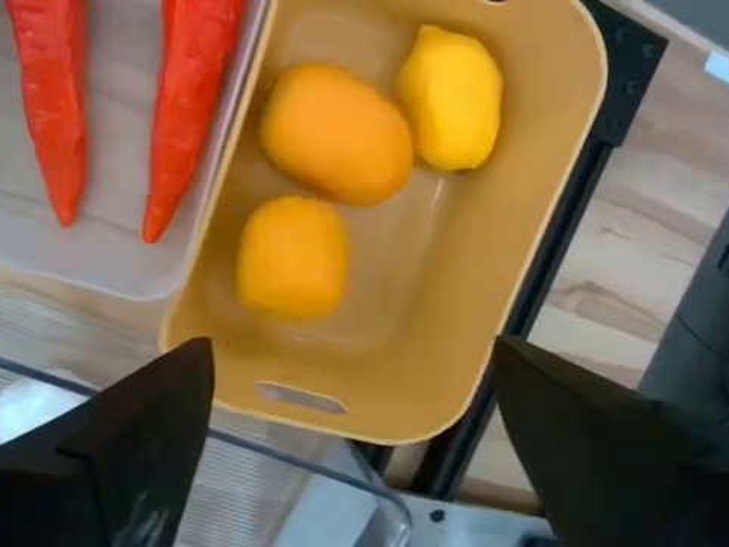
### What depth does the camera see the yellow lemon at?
22.9 cm

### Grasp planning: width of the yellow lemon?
4.7 cm

